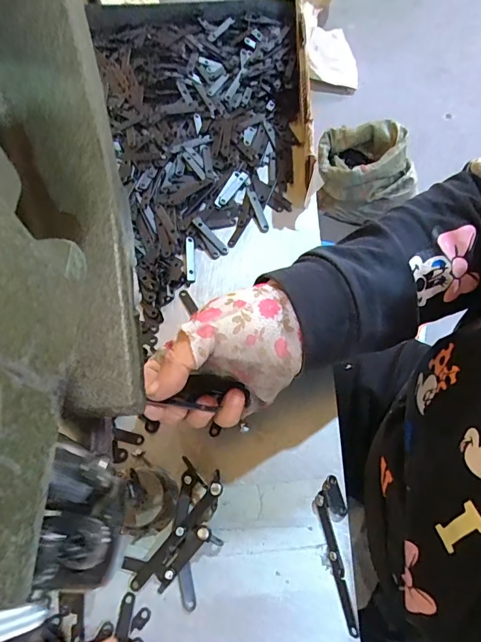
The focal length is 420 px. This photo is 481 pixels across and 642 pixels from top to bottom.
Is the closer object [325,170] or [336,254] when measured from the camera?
[336,254]

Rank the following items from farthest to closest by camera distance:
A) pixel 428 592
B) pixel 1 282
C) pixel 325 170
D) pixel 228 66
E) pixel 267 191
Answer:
pixel 325 170 → pixel 228 66 → pixel 267 191 → pixel 428 592 → pixel 1 282

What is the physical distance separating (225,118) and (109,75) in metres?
0.164

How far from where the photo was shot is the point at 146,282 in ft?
1.314

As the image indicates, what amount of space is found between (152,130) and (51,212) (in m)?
0.380

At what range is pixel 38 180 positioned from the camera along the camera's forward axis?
0.147 metres

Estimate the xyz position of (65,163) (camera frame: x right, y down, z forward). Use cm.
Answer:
(-5.8, -5.2, 14.4)

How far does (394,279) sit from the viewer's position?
11.52 inches

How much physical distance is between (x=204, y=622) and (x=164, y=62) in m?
0.577

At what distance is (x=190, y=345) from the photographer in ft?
0.851

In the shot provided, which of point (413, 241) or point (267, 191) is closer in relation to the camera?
point (413, 241)

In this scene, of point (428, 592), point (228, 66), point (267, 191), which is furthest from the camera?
point (228, 66)

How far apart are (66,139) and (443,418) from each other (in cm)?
28.0

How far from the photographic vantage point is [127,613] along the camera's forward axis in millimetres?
282

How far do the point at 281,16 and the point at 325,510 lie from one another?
59.0 cm

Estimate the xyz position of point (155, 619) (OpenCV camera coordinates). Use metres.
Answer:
(-0.057, 0.200, 0.279)

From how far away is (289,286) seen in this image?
0.904 feet

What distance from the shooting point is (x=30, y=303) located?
0.102m

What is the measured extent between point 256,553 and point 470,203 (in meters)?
0.298

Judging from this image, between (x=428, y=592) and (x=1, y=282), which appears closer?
(x=1, y=282)

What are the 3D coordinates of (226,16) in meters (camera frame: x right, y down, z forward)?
(-0.018, -0.395, 0.565)

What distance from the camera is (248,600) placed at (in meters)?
0.282

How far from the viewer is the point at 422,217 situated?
0.313 metres
